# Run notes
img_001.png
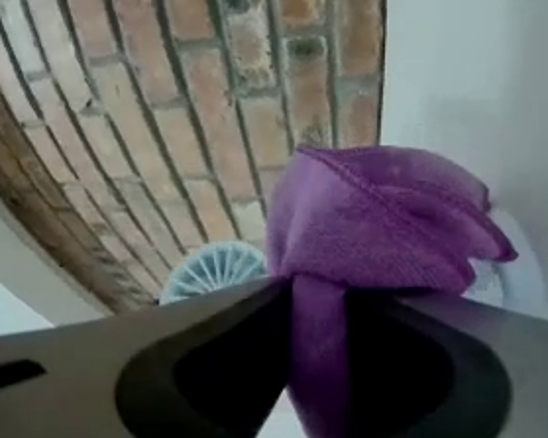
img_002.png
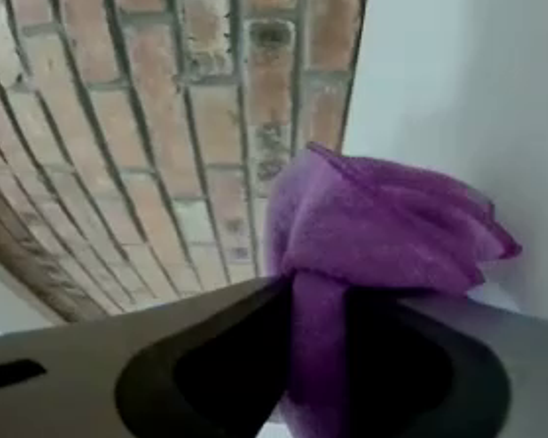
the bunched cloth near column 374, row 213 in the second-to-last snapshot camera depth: 0.092 meters.
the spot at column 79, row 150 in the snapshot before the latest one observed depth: 0.411 meters.
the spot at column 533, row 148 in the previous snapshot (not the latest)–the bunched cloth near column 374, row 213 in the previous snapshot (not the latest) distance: 0.112 meters.
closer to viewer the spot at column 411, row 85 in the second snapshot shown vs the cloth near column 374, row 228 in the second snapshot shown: The cloth near column 374, row 228 in the second snapshot shown.
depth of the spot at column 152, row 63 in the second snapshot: 0.262 meters.
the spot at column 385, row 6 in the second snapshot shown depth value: 0.185 meters.
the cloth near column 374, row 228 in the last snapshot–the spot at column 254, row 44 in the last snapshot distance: 0.236 meters.
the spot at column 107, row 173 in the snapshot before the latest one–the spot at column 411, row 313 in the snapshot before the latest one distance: 0.484 meters.
